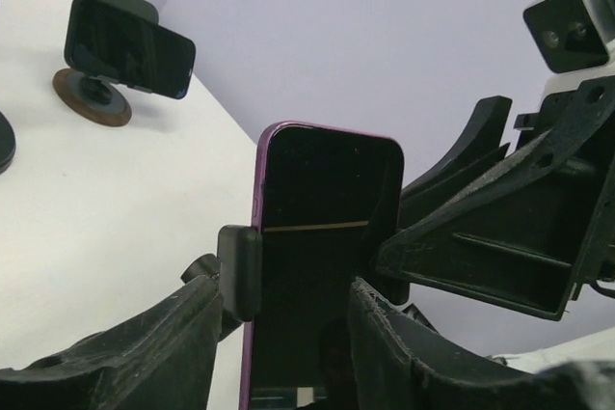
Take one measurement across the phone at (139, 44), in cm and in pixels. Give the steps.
True size ≈ 14.5 cm
Edge pixels: (68, 28), (195, 58)
Apparent size = sqrt((195 - 68)^2 + (58 - 28)^2) = 130 px
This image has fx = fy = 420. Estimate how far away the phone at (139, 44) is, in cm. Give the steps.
Depth = focal length * true size / apparent size = 420 * 14.5 / 130 = 46.8 cm
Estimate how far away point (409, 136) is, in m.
0.697
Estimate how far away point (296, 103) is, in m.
0.754
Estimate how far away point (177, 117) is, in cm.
62.6
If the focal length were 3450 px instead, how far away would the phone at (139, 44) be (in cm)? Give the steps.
Depth = focal length * true size / apparent size = 3450 * 14.5 / 130 = 384.8 cm
